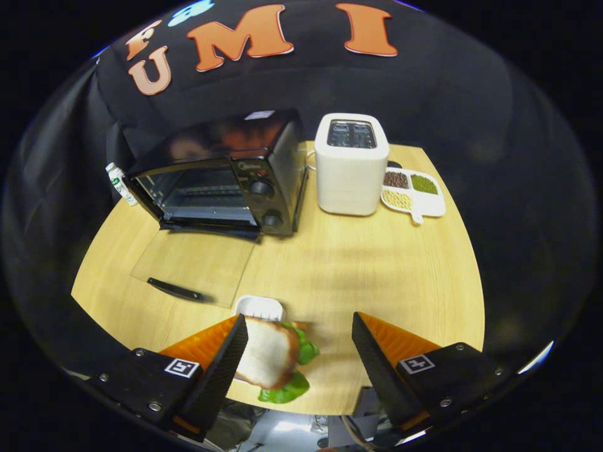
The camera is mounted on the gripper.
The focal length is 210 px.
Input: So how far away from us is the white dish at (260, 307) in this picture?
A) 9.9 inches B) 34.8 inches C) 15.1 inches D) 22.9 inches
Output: A
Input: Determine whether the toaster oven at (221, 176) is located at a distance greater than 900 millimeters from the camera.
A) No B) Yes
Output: A
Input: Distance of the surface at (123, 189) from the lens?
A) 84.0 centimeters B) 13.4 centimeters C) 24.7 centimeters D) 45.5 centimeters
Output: D
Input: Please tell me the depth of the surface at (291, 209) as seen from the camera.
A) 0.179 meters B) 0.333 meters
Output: B
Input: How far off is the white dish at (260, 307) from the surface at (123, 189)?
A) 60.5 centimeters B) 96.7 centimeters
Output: A
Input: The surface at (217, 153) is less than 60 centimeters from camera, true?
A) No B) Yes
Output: B
